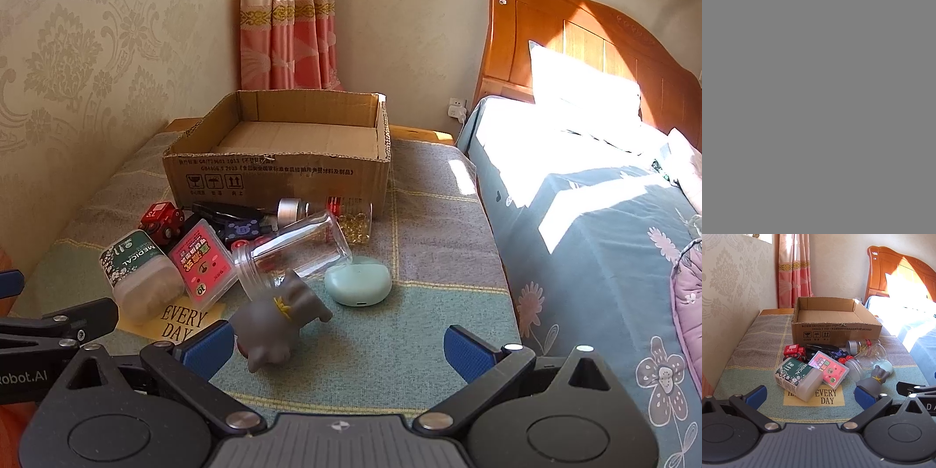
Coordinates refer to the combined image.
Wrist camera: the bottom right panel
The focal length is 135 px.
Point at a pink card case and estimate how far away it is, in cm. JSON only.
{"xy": [829, 371], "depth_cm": 28.6}
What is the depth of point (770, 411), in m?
0.231
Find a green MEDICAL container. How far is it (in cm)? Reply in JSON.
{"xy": [798, 378], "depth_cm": 24.1}
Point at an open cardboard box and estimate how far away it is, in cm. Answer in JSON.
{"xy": [836, 327], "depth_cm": 33.4}
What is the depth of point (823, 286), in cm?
140.2
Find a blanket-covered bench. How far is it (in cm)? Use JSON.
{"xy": [758, 349], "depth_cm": 35.6}
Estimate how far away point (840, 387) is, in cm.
27.8
